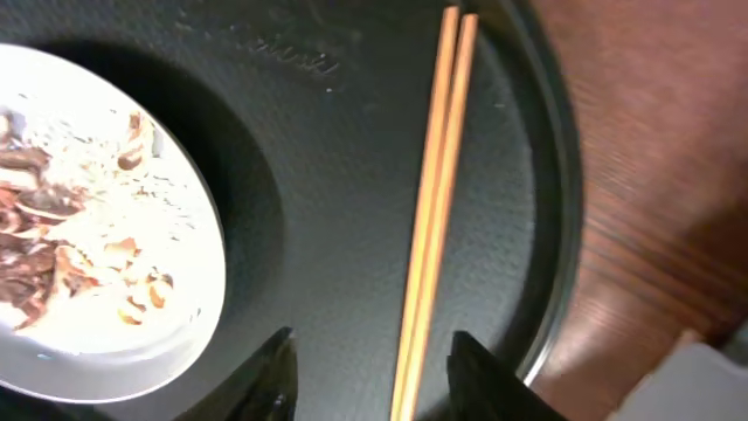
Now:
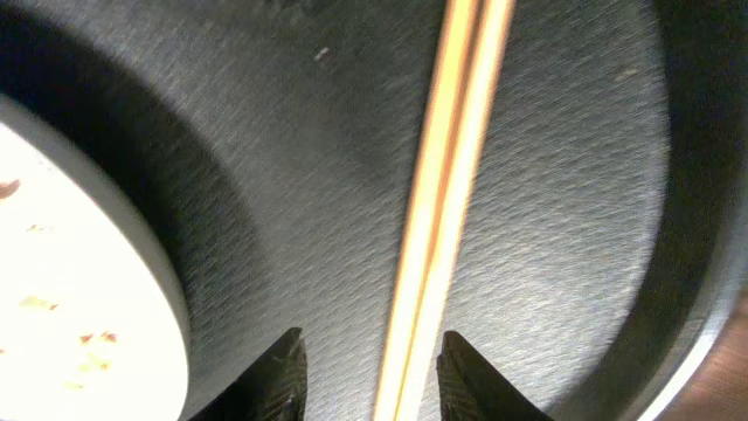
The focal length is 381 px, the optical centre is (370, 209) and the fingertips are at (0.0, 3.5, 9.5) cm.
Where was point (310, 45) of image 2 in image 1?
[322, 86]
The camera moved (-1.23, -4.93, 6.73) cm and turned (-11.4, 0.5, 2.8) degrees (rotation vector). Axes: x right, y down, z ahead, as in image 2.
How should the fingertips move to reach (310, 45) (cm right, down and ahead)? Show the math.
Match in image 1: (322, 86)
Lens distortion: small
With the camera's turn undone = (322, 86) rotated by (11.4, -0.5, -2.8) degrees = (306, -2)
Parallax in y = -2 − 45 = -47 px
Pixels from centre = -2 − 209 = -211 px
Depth = (focal length × move down − pixels from centre × move ahead) ÷ parallax = (381 × (-4.93) − (-211) × 6.73) ÷ (-47) = (-1878.33 − (-1420.03)) ÷ (-47) = -458.3 ÷ (-47) = 9.8 cm
Right of the camera = (x − centre x) × depth ÷ focal length = (310 − 370) × 9.8 ÷ 381 = -1.5 cm
Down from the camera = (y − centre y) × depth ÷ focal length = (45 − 209) × 9.8 ÷ 381 = -4.2 cm
Offset = (right, down, depth) − fingertips = (-1.5, -4.2, 9.8) − (0.0, 3.5, 9.5) = (-1.5, -7.7, 0.3) cm
Between the fingers? no
